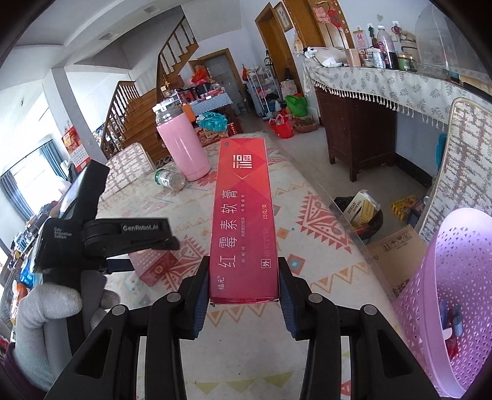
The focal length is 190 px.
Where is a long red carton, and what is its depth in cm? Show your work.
Location: (243, 249)
Endpoints: (212, 221), (273, 220)
Size in the image = √((273 - 212)² + (221 - 220)²) = 61 px
Real size ≈ 3.8 cm
Distance from the camera = focal length · real size / size in the image = 190 · 3.8 / 61 = 11.8 cm
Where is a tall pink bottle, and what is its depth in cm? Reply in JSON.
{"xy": [175, 128], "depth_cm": 32.5}
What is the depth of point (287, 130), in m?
2.296
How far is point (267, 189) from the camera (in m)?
0.132
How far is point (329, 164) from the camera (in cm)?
159.1
